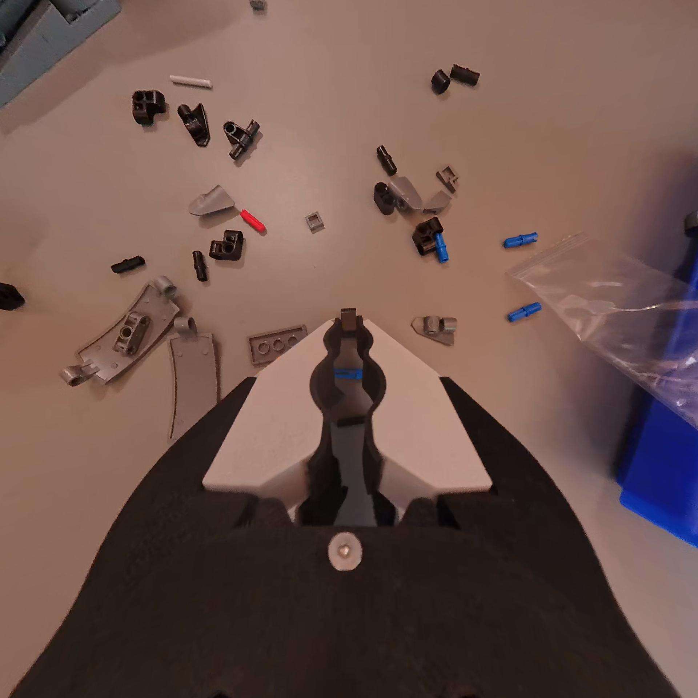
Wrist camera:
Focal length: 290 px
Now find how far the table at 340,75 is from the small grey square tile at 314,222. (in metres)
0.091 metres
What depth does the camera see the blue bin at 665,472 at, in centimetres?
11.0 centimetres
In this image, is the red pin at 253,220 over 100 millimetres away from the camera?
yes
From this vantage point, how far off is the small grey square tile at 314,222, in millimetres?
164 millimetres
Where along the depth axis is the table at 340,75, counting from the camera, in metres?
0.171 metres
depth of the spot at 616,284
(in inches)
5.3 inches
